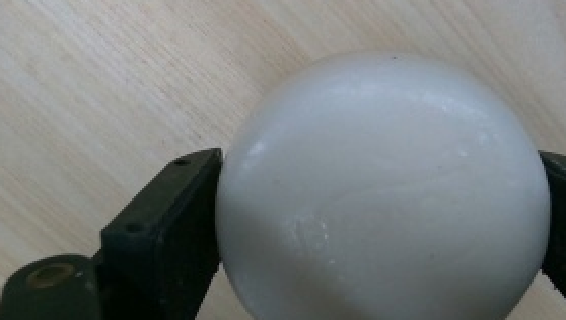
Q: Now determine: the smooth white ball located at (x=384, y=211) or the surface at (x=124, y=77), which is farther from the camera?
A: surface at (x=124, y=77)
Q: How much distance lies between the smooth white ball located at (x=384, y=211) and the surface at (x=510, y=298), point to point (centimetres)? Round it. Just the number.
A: 3
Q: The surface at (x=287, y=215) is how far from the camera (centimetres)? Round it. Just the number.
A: 7
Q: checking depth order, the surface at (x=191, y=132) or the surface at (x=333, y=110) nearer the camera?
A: surface at (x=333, y=110)
